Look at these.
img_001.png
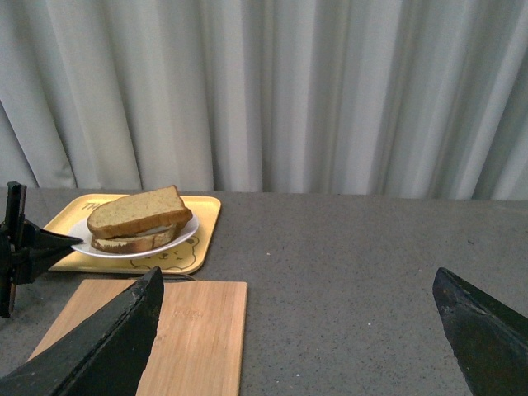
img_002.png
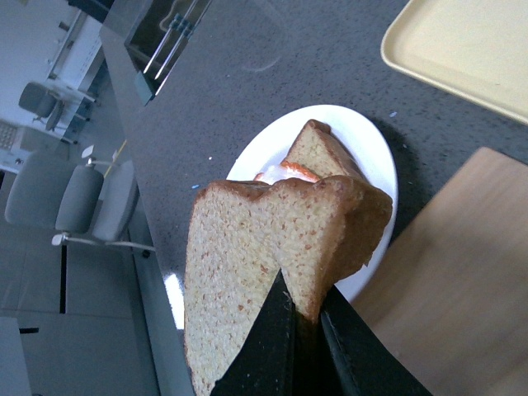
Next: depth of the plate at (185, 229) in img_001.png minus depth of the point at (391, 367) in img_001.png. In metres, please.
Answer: 0.176 meters
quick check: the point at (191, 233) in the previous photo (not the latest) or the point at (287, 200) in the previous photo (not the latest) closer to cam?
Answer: the point at (191, 233) in the previous photo (not the latest)
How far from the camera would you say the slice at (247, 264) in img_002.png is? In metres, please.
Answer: 0.119 meters
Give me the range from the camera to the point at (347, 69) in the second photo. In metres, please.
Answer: 0.321 meters
